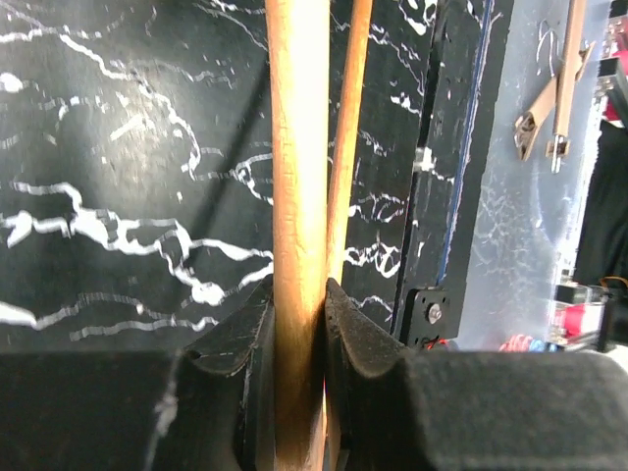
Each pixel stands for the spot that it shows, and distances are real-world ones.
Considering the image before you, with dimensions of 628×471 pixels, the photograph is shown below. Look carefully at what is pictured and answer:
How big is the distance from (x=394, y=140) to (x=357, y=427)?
28.7cm

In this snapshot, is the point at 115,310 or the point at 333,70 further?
the point at 333,70

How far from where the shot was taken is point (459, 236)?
41.1 cm

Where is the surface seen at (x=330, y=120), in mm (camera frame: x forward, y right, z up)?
(265, 16, 81)

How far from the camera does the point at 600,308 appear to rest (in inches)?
31.53

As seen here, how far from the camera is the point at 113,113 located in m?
0.176

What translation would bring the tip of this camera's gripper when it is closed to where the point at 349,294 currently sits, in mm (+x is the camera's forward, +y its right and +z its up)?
(154, 36, -26)

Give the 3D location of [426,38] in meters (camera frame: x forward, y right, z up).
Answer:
(0.327, 0.103, 0.171)

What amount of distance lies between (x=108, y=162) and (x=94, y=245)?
3.9 cm

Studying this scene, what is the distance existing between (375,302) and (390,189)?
9.6 centimetres

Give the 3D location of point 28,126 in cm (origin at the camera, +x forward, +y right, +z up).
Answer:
(15.6, -11.4, 4.6)

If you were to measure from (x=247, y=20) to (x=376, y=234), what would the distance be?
180mm

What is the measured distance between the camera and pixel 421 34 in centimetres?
32.3

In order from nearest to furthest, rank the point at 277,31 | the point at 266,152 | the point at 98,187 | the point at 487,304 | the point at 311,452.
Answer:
the point at 277,31 < the point at 311,452 < the point at 98,187 < the point at 266,152 < the point at 487,304

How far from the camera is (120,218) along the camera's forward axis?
0.184m

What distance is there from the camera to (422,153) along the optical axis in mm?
353

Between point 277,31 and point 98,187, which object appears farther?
point 98,187

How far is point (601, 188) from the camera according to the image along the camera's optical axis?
86.2 centimetres

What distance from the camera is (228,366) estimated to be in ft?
0.218

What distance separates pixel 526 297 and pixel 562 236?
17.5 cm

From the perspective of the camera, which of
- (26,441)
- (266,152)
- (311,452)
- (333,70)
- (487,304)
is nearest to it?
(26,441)

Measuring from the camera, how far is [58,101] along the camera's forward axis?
0.161 m

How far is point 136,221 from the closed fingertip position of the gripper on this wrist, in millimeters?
95

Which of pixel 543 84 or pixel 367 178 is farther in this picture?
pixel 543 84

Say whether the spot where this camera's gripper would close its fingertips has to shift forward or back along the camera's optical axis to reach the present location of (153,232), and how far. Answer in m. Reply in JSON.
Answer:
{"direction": "forward", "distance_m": 0.046}

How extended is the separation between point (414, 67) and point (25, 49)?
10.78 inches

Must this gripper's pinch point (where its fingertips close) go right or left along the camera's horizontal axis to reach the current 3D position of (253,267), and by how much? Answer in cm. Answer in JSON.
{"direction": "left", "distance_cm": 3.1}
